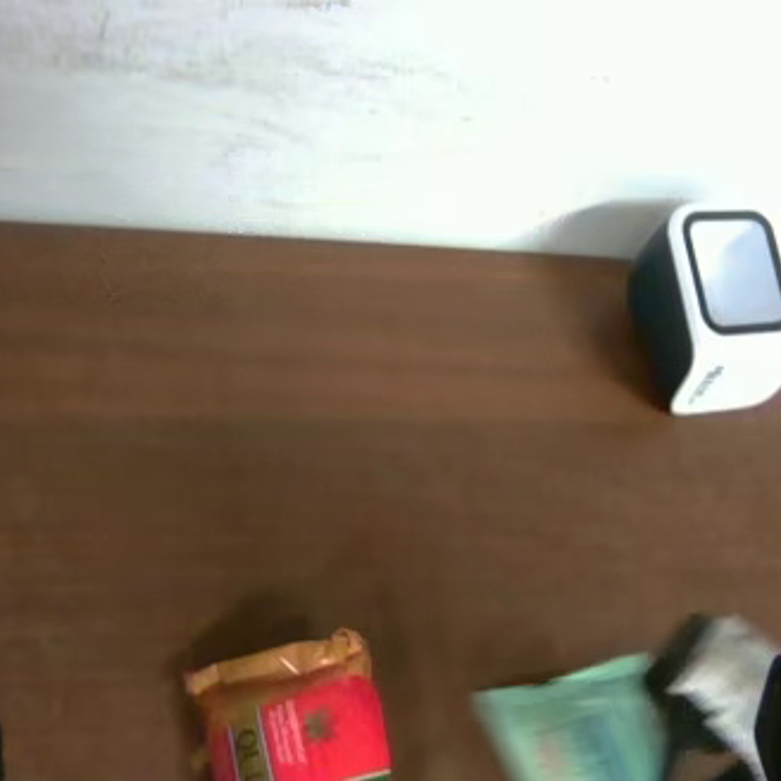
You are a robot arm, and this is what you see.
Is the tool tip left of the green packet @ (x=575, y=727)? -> yes
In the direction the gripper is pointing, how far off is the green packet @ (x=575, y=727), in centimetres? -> 21.6
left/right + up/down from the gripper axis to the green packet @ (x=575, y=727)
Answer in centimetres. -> right by 9.7, down by 23.6
